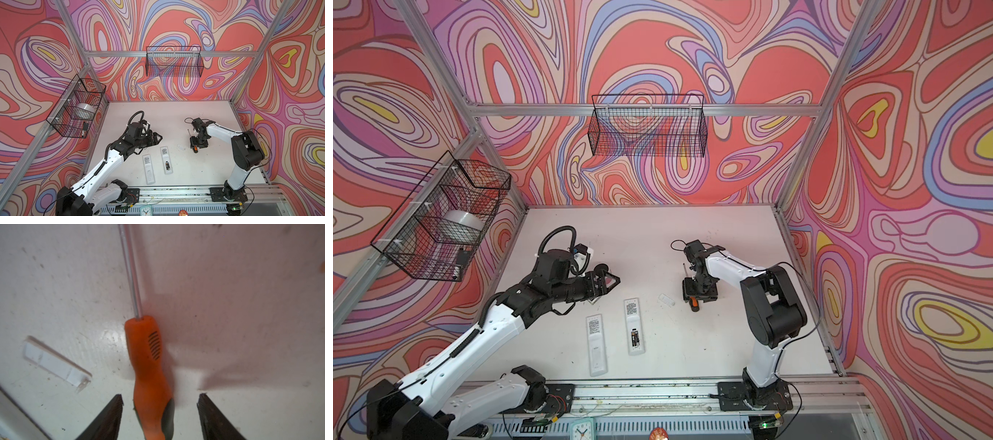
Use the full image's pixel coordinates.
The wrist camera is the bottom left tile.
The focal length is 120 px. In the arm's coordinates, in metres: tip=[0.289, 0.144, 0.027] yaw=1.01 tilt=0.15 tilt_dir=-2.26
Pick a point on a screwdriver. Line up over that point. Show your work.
Screwdriver: pixel (144, 345)
Spot straight below the gripper: (159, 400)
Error right in the image ~ -0.007 m
Error up in the image ~ 0.051 m
Image right, in the arm's axes = (cos(yaw), sin(yaw)) = (cos(1.01), sin(1.01)) = (0.532, 0.847)
Image up, in the arm's axes = (-sin(yaw), cos(yaw)) = (-0.847, 0.532)
Move = error right * image right + error up * image up = -0.007 * (0.532, 0.847) + 0.051 * (-0.847, 0.532) = (-0.047, 0.021) m
New position = tip + move = (0.289, 0.144) + (-0.047, 0.021) = (0.242, 0.165) m
Length of the move = sqrt((-0.047)**2 + 0.021**2) = 0.051 m
Lined up before the move (within 0.02 m)? 0.051 >= 0.02, so no
